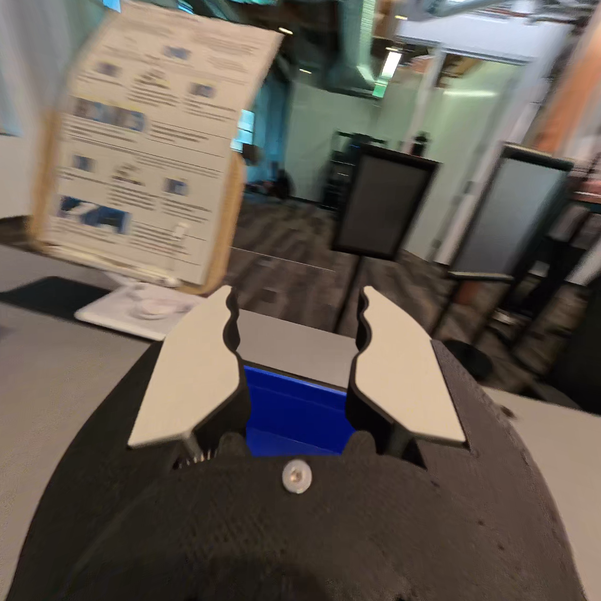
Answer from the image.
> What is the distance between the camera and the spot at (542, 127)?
I'd estimate 2.006 m.
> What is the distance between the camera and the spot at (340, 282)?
I'd estimate 2.664 m.
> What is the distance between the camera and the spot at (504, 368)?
I'd estimate 1.834 m.
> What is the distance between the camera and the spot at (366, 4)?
I'd estimate 3.078 m.
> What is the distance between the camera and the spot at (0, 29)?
I'd estimate 2.094 m.
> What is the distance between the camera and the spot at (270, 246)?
I'd estimate 3.290 m.
